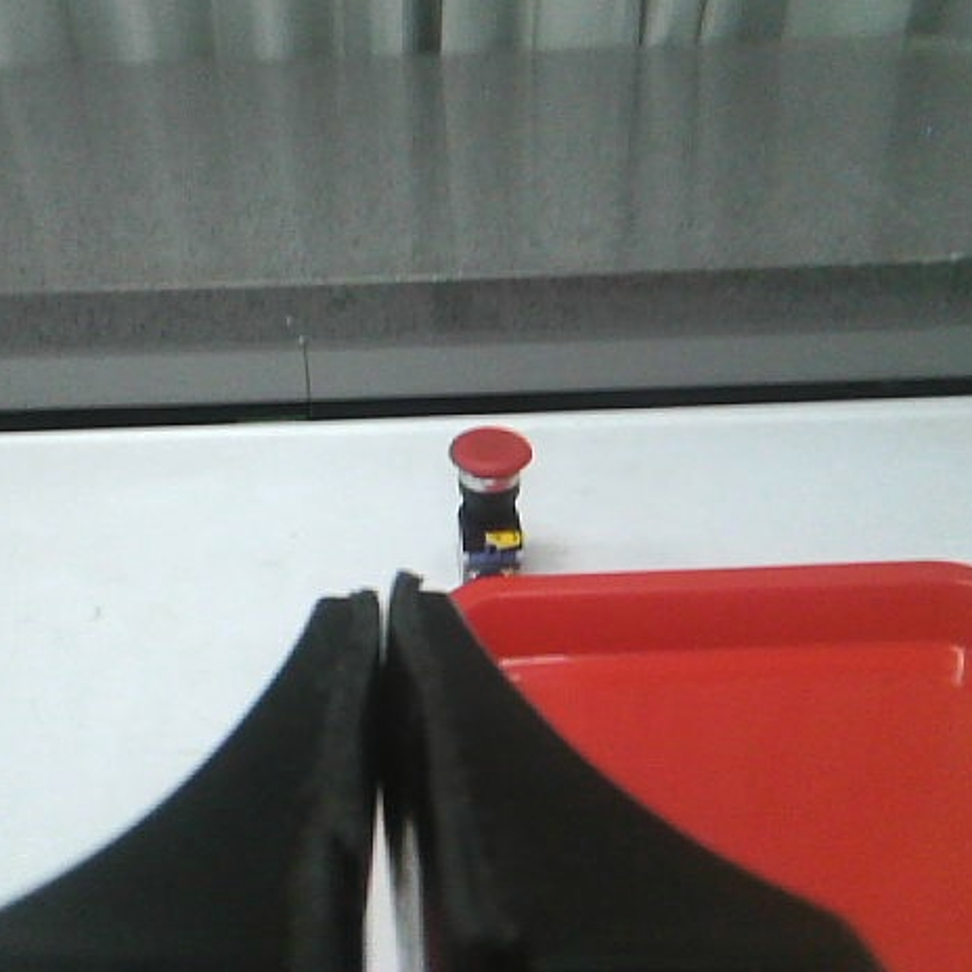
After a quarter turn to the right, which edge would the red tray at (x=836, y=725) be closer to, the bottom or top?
bottom
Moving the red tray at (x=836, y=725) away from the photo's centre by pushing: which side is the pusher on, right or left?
left
